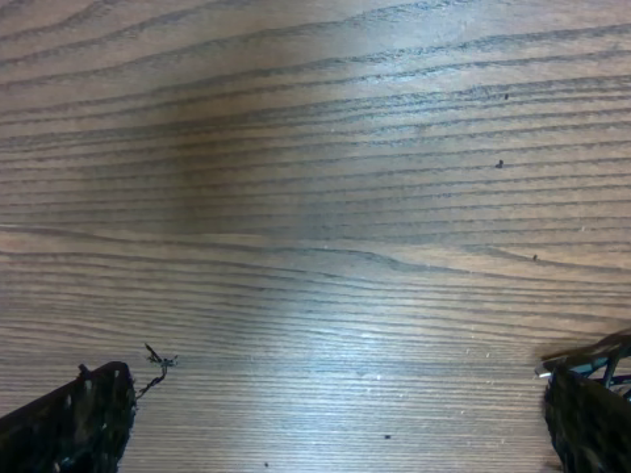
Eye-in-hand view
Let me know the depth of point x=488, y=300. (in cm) 22.9 cm
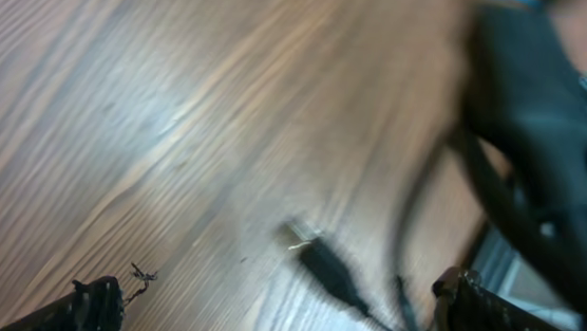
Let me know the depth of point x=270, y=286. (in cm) 33.1 cm
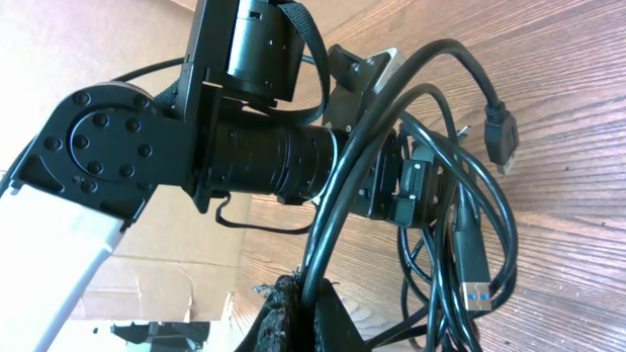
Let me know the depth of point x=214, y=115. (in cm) 18.9 cm
